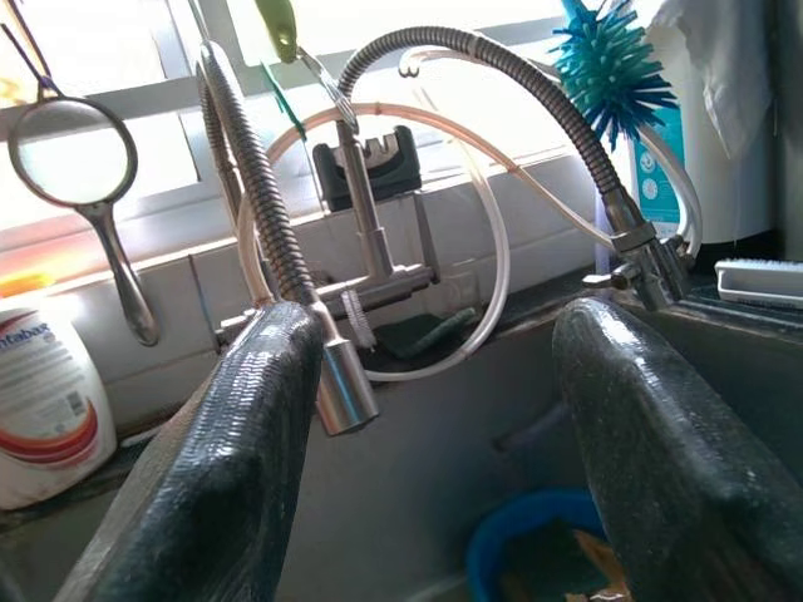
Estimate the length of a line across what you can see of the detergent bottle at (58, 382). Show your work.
True size ≈ 12.5 cm
Opposite edges: (58, 309), (58, 493)
Size in pixels = 493 - 309 = 184 px
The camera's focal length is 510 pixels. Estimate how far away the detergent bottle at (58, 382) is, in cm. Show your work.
Depth = focal length · true size / size in pixels = 510 · 12.5 / 184 = 34.6 cm
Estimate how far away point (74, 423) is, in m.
0.346
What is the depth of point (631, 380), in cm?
7.1
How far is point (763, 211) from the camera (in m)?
0.407
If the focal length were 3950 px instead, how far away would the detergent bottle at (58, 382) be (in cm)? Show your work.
Depth = focal length · true size / size in pixels = 3950 · 12.5 / 184 = 268.3 cm
